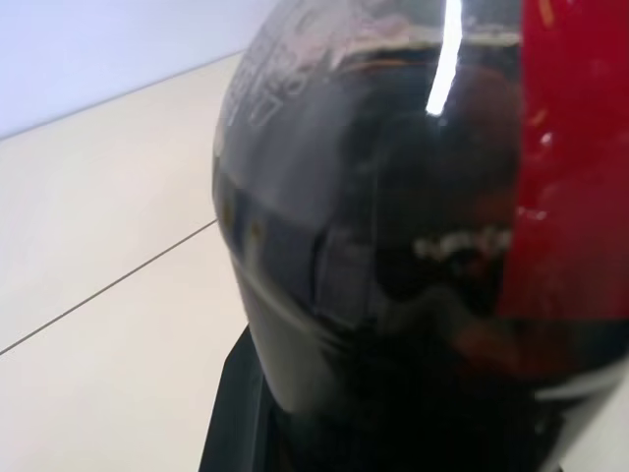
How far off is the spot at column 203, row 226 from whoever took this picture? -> Around 28.2 cm.
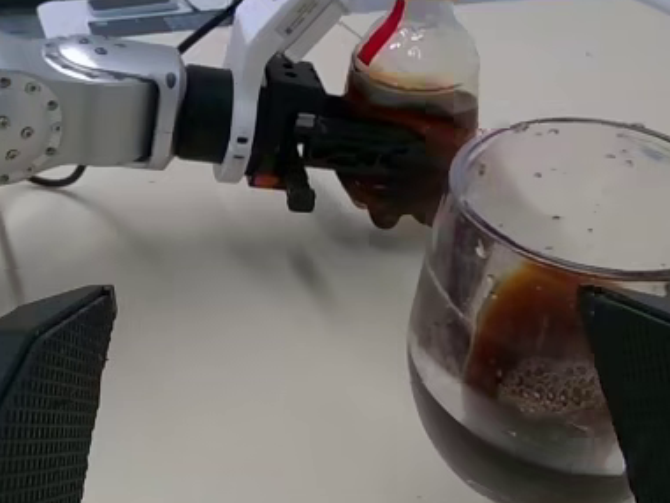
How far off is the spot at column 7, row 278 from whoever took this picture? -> Around 35.4 cm.
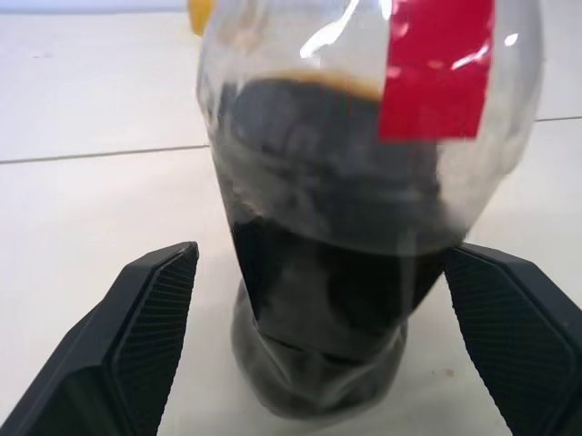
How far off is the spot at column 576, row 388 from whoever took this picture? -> Around 5.8 cm.
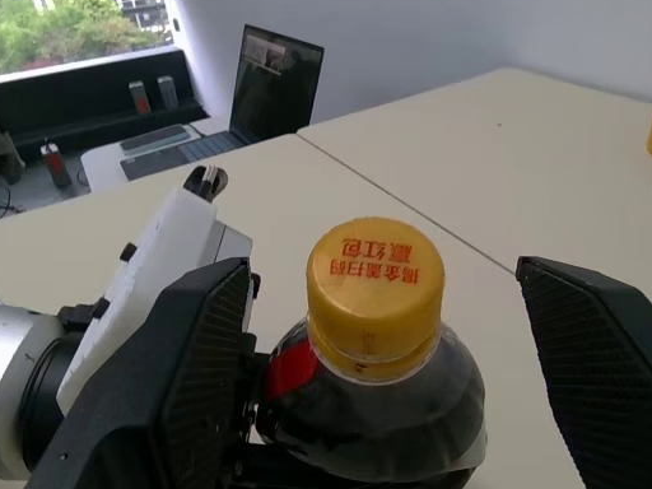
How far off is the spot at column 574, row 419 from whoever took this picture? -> Around 8.1 cm.
